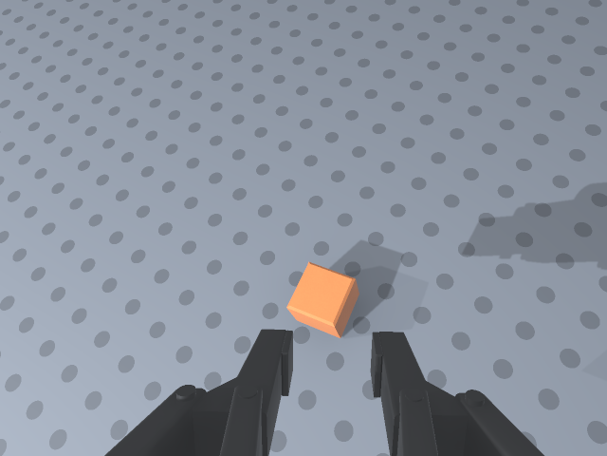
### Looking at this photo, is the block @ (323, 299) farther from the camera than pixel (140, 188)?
no

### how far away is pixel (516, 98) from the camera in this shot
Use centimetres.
approx. 27.3 cm

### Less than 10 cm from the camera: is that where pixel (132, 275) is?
no

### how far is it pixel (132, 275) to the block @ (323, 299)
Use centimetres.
approx. 13.1 cm

